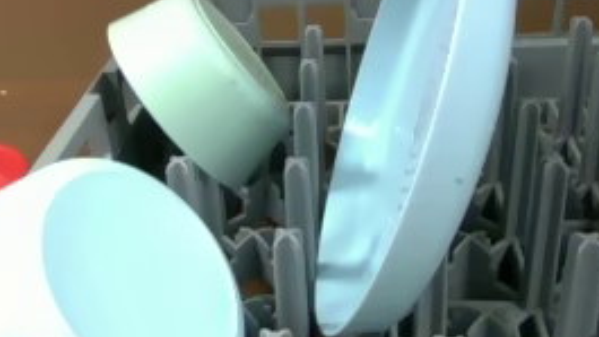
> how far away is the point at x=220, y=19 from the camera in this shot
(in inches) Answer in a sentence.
The point at x=220, y=19 sits 16.2 in from the camera.
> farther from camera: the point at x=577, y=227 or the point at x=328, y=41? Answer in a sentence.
Comparing how far the point at x=577, y=227 and the point at x=328, y=41 are from the camera, the farther is the point at x=328, y=41.
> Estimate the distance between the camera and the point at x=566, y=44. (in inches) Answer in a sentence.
Seen from the camera, the point at x=566, y=44 lies at a depth of 19.8 in.
